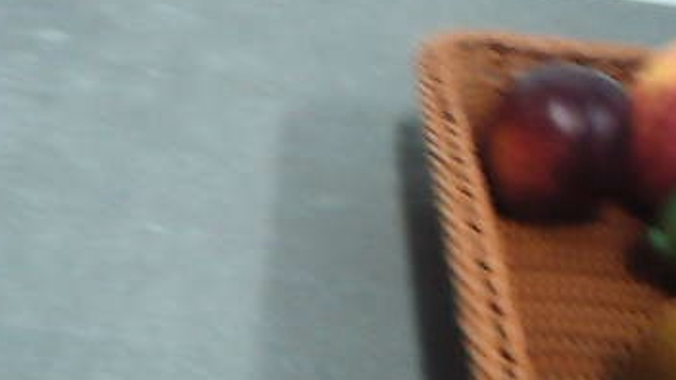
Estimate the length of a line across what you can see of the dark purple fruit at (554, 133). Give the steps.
True size ≈ 6.7 cm
Edge pixels: (554, 62), (554, 221)
Size in the image = 221 - 62 = 159 px
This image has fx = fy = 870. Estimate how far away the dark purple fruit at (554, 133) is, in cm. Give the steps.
Depth = focal length * true size / size in the image = 870 * 6.7 / 159 = 36.7 cm
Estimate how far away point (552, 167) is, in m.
0.358
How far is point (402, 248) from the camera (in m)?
0.376
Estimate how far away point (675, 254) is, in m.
0.332
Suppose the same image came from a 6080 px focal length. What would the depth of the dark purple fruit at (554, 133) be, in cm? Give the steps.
Depth = focal length * true size / size in the image = 6080 * 6.7 / 159 = 256.2 cm
